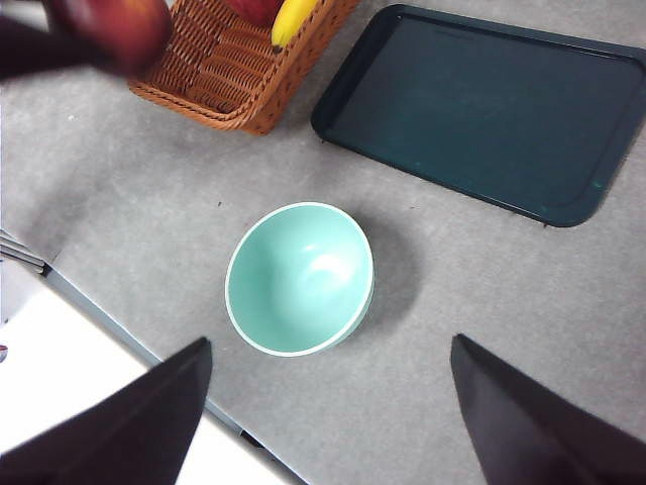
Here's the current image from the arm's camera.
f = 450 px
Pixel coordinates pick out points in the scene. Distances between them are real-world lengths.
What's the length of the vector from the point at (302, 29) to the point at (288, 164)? About 123 millimetres.
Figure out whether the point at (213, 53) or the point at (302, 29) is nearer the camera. The point at (302, 29).
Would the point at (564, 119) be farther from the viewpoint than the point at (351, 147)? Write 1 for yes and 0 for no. 0
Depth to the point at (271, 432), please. About 357 millimetres.
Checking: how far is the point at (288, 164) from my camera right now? About 451 millimetres.
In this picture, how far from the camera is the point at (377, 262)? About 381 millimetres.
